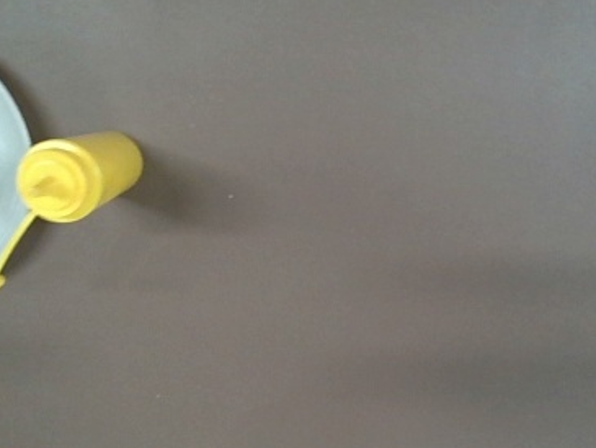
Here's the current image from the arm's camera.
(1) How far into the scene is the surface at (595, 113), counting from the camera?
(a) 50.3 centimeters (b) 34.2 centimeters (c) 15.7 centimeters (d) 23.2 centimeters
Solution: (a)
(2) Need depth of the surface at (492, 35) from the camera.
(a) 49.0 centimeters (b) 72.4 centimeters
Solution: (a)
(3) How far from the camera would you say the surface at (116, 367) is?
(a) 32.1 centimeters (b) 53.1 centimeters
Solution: (b)
